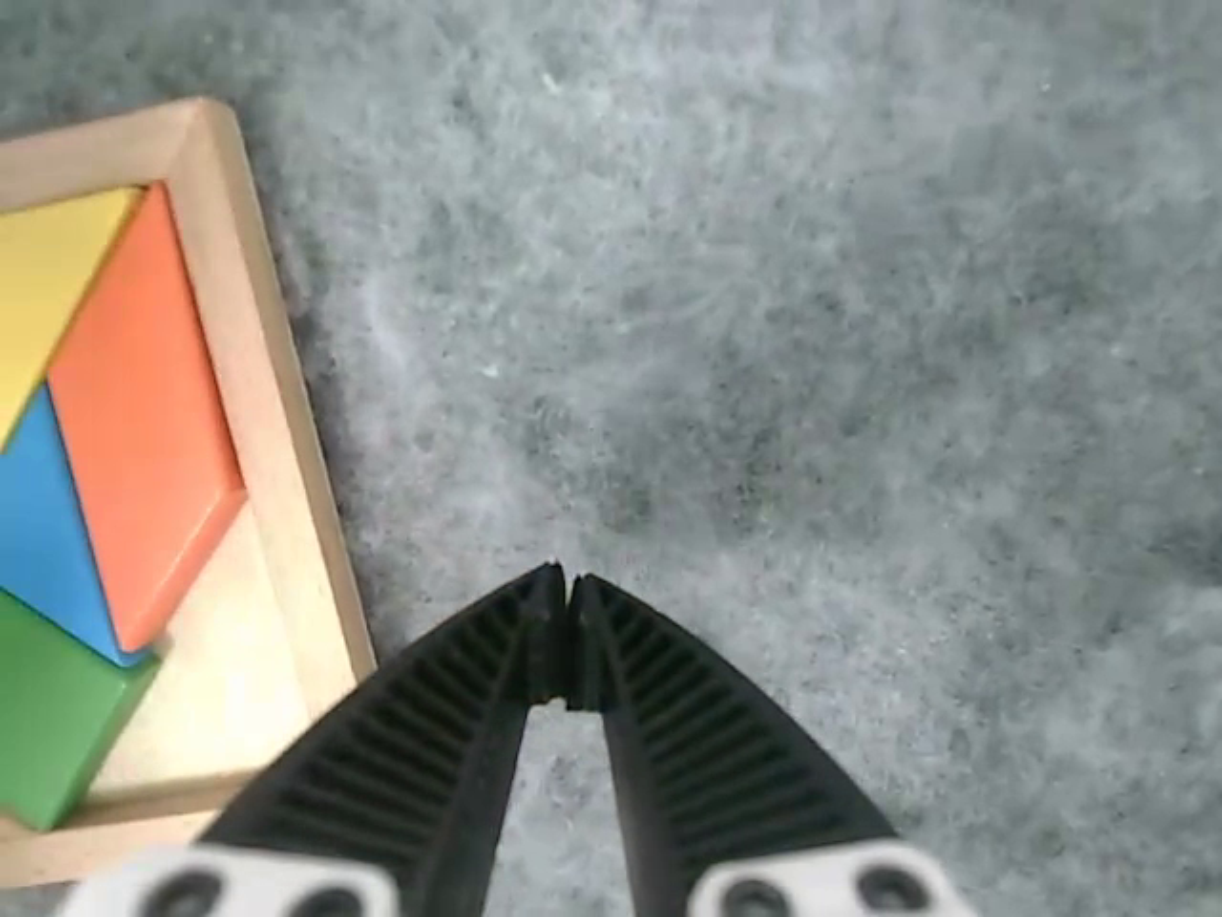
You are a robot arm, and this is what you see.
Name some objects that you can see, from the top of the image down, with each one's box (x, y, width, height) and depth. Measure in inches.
1. wooden tray: [0, 99, 374, 787]; 5.9 in
2. orange parallelogram block: [50, 185, 194, 465]; 5.5 in
3. blue triangle block: [0, 384, 145, 283]; 5.6 in
4. green block: [0, 590, 158, 239]; 5.8 in

